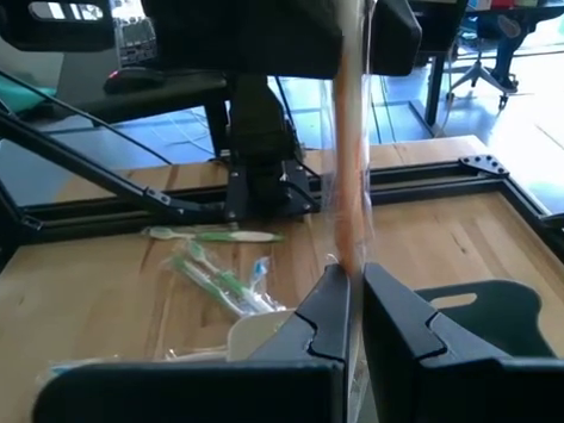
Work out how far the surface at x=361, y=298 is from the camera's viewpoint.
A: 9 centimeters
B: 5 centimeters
A
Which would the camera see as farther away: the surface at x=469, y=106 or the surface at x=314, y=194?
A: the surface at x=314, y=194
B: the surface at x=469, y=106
B
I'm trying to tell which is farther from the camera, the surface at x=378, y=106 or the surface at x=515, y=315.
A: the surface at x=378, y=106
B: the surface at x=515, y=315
A
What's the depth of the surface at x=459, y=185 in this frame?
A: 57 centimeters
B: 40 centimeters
A
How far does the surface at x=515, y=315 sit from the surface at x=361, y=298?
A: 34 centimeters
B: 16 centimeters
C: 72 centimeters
A
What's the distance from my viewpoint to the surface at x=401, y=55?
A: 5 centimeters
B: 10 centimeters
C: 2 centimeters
B
